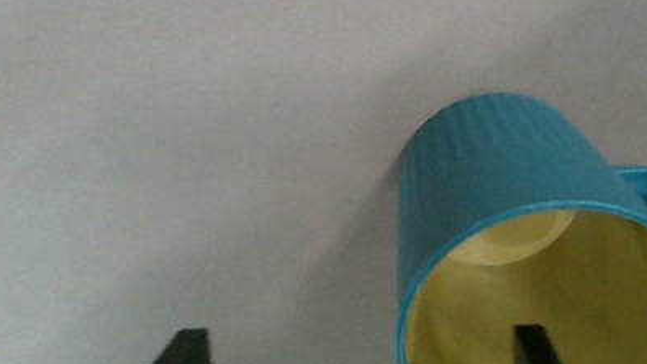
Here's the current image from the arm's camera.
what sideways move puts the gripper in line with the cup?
68mm right.

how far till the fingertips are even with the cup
~81mm.

